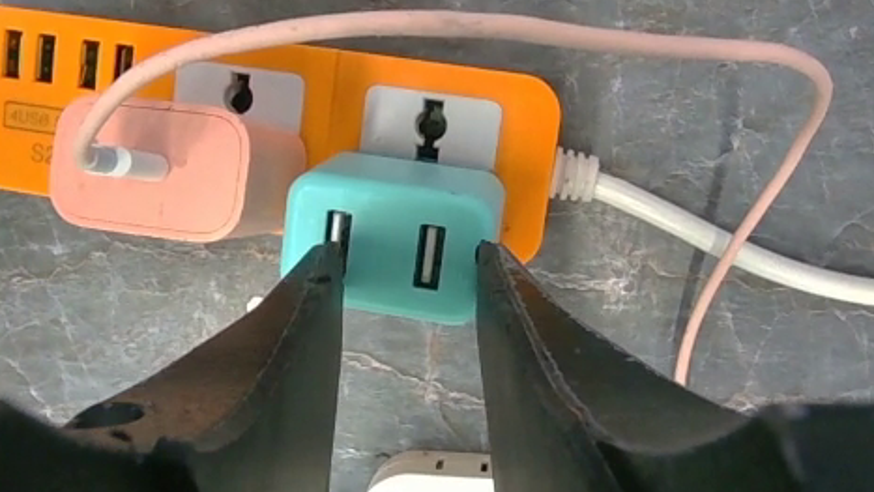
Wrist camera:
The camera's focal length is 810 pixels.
Query: Rotate the picture so its right edge becomes the top. Is the teal plug seen at (x=395, y=197) now above or below the orange power strip seen at (x=30, y=98)?
Result: above
Query: If the pink plug seen at (x=163, y=174) were turned to face the orange power strip seen at (x=30, y=98), would it be facing to the right or left in the photo?
Result: left
Query: Sweeping a vertical line from the image's left edge toward its right, would it reach the teal plug seen at (x=395, y=197) before the pink plug seen at (x=163, y=174)?
Result: no
